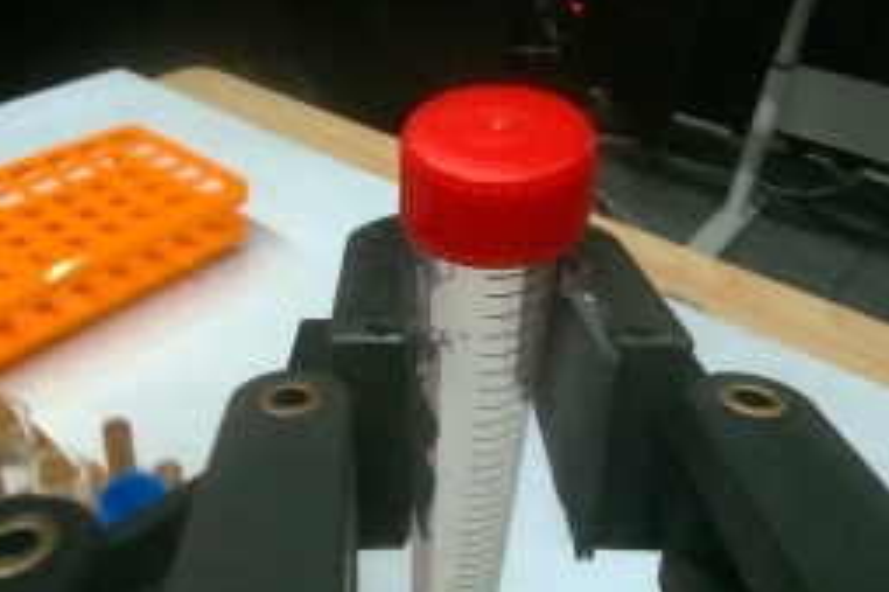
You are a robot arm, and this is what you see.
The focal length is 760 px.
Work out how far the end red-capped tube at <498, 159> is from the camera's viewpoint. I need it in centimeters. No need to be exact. The depth is 7 centimeters.
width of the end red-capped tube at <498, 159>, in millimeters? I'd estimate 18 millimeters.
